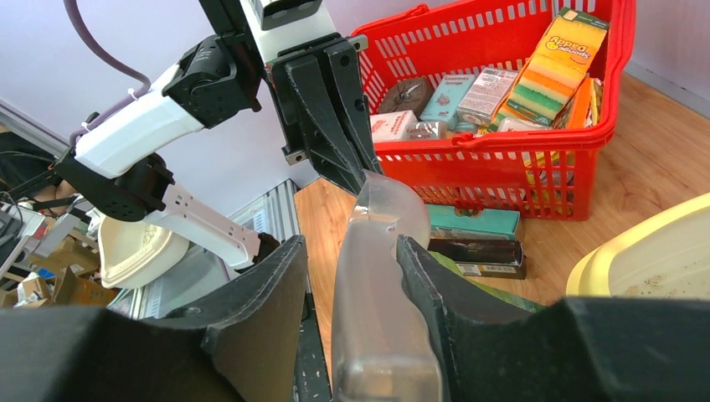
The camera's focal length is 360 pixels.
**Estimate how far from the lens pixel <366, 196> is.**
7.6 inches

**how far is pixel <678, 255> from pixel <139, 197> in real life**
27.4 inches

**How much more distant from the viewpoint is pixel <234, 136> than pixel <139, 197>?**
14.8 inches

